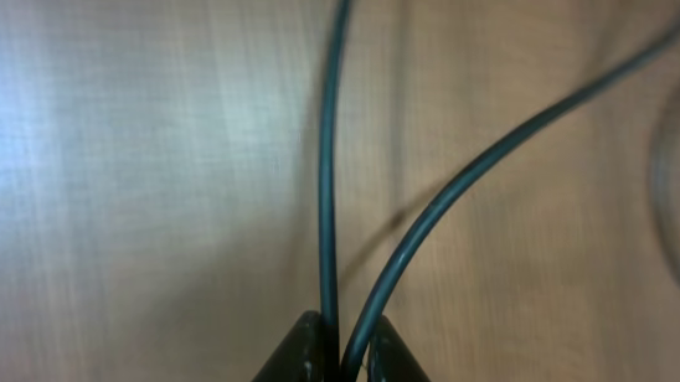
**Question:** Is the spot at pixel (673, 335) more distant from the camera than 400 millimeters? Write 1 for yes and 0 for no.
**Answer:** 0

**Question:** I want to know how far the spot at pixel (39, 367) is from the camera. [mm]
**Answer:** Approx. 122 millimeters.

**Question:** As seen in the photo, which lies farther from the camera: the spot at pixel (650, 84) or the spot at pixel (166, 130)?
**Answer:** The spot at pixel (650, 84).

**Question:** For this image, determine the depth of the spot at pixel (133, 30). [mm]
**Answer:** Approx. 133 millimeters.

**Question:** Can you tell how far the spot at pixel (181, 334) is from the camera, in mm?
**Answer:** Approx. 130 millimeters.

